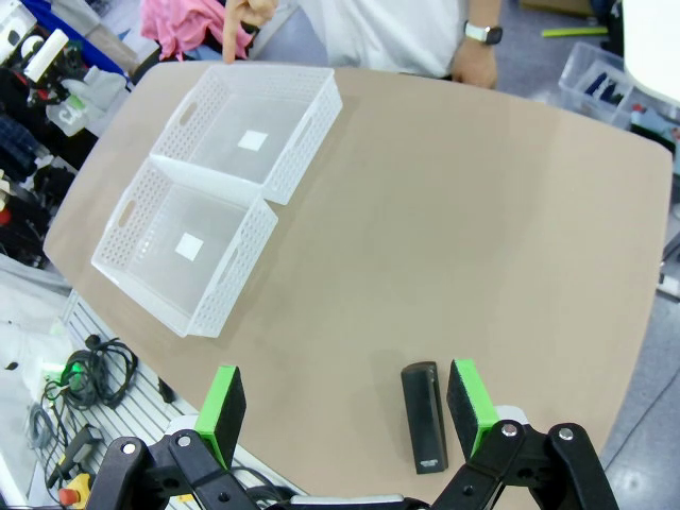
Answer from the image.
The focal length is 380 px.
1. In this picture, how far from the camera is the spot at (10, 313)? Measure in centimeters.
141.8 cm
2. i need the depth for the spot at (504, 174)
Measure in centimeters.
45.5 cm
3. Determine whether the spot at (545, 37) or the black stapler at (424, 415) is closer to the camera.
The black stapler at (424, 415)
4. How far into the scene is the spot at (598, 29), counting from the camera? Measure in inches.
57.1 in
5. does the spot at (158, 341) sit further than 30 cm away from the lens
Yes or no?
Yes
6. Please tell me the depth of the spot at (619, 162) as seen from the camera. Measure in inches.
15.8 in
